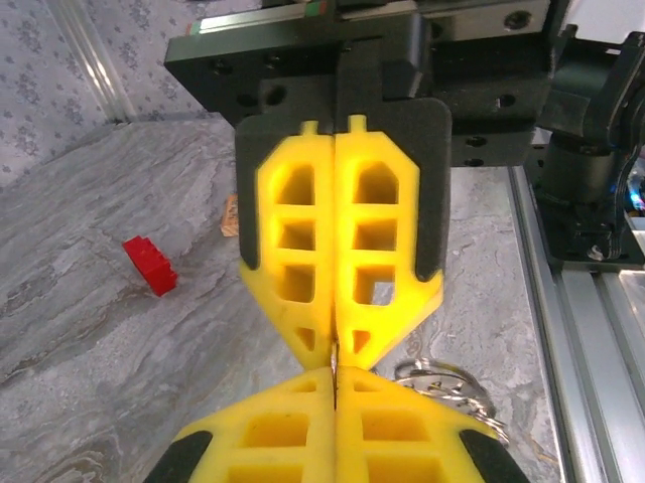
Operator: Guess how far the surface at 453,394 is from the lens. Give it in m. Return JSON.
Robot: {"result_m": 0.26}
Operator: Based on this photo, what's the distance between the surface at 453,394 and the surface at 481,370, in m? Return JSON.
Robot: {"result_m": 0.03}
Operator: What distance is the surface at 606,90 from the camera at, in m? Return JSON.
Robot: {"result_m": 0.28}
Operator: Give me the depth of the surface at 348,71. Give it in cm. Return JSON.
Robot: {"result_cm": 9}
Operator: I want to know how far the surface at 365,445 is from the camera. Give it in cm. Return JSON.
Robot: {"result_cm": 6}
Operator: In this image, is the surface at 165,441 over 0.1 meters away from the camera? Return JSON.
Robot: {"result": true}
